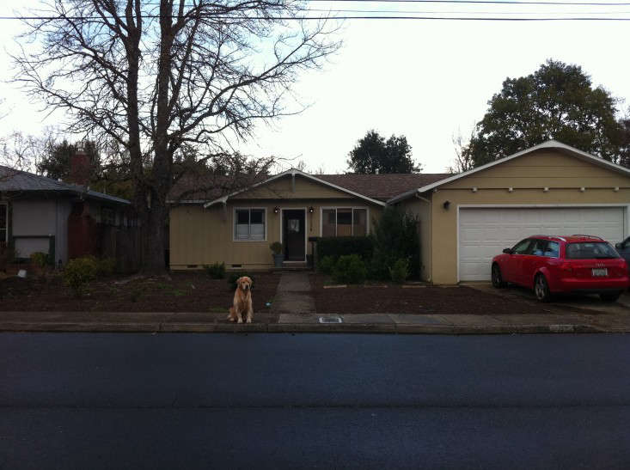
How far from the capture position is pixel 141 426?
4730 mm

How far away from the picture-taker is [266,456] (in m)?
4.08

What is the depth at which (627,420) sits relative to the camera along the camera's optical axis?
194 inches

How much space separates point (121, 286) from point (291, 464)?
39.8ft

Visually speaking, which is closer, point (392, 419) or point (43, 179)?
point (392, 419)

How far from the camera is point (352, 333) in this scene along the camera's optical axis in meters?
9.38

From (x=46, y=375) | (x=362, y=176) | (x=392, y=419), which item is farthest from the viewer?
(x=362, y=176)

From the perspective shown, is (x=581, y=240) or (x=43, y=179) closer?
(x=581, y=240)

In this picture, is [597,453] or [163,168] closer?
[597,453]

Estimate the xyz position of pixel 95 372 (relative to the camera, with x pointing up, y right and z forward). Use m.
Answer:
(-1.71, -2.73, 6.55)

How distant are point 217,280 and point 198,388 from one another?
11366 mm

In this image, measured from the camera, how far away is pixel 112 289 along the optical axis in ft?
45.9

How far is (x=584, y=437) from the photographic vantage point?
4.50 metres

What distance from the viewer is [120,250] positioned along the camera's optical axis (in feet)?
67.1

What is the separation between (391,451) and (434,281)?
12.2 m

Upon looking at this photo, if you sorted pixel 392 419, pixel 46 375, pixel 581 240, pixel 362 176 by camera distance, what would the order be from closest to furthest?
1. pixel 392 419
2. pixel 46 375
3. pixel 581 240
4. pixel 362 176

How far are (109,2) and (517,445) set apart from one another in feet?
51.9

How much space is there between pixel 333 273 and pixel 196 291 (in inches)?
171

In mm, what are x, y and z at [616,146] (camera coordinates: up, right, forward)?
(5741, 19564, 34094)

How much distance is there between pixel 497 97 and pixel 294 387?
35717 millimetres

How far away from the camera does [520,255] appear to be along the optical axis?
44.3 ft

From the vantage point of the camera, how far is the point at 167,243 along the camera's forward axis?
80.6 ft

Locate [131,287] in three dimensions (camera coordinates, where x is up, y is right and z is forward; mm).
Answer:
(-1461, -5125, 14648)
